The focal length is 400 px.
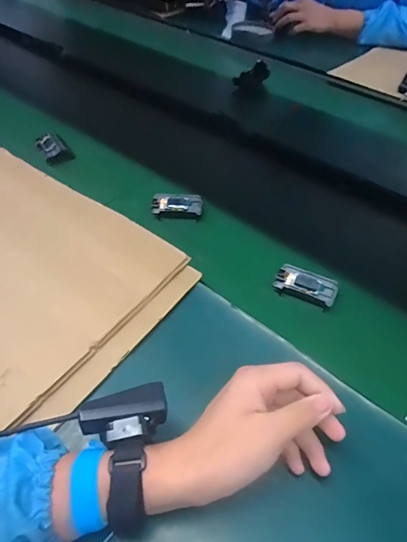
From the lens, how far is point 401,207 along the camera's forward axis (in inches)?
27.55

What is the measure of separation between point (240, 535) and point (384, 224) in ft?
1.885

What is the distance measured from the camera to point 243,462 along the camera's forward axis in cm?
29.4

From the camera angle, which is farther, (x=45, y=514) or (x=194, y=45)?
(x=194, y=45)

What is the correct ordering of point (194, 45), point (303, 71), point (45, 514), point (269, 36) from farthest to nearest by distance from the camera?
point (194, 45) > point (269, 36) > point (303, 71) > point (45, 514)

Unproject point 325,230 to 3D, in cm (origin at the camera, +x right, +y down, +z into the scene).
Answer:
(22.7, -7.5, 74.0)

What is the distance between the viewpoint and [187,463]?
29.2 cm

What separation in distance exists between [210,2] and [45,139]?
0.771 metres

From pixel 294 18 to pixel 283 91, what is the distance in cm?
31.8

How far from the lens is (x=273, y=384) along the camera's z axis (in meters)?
0.325

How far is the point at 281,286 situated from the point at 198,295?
101 millimetres

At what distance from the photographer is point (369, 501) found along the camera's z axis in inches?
13.15

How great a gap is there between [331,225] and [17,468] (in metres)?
0.626

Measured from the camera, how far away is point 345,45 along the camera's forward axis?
108.0cm

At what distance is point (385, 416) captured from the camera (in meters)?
0.373

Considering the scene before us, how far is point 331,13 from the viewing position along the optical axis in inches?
40.34

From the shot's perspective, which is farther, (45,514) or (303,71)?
(303,71)

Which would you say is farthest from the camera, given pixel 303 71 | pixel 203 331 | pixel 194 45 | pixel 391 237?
pixel 194 45

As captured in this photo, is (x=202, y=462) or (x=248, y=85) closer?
(x=202, y=462)

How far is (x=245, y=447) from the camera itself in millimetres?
295

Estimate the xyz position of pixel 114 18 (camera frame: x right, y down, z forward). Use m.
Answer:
(-0.252, -0.712, 1.119)

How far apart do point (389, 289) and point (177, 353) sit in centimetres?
47.1

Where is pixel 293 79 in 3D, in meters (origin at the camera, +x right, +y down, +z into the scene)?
(0.194, -0.412, 0.853)
